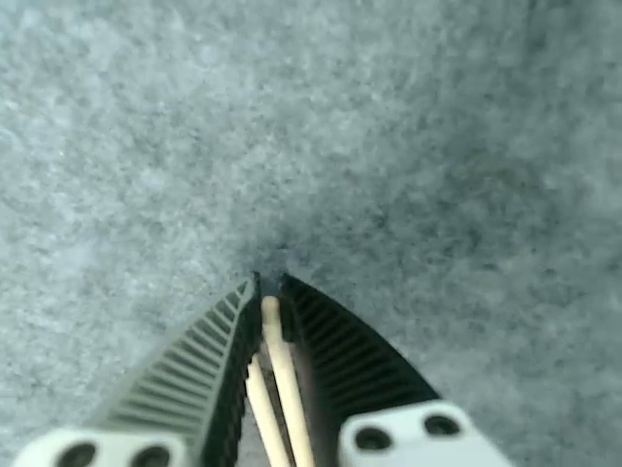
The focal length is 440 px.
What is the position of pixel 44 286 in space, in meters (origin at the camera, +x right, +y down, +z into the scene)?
(-0.076, 0.016, 0.131)

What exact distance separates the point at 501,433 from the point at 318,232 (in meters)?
0.10

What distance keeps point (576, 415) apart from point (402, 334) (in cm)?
7.1

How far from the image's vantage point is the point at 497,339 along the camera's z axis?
0.14 m

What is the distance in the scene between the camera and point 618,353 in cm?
13.7

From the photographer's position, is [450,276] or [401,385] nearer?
[401,385]

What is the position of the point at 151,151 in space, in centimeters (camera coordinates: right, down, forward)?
(-3.8, -2.0, 11.1)

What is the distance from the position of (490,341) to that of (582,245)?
0.126 feet

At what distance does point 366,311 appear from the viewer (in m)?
0.13

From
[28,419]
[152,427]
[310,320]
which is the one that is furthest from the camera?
[28,419]

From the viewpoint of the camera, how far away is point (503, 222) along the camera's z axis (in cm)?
11.9

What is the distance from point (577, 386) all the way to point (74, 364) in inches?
6.46

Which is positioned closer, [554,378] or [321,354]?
[321,354]

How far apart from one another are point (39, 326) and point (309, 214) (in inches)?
3.62

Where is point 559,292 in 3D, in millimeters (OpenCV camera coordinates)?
(74, 17, 128)

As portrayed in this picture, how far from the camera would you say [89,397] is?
15.0 cm

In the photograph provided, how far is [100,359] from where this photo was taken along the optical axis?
143mm

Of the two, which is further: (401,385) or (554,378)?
(554,378)

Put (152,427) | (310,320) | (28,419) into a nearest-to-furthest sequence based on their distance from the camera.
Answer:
(152,427) → (310,320) → (28,419)

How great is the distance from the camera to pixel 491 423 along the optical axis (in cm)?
15.4

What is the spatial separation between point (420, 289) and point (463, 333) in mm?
21

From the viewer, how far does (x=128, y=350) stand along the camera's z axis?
5.56 inches

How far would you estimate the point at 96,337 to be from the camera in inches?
5.48
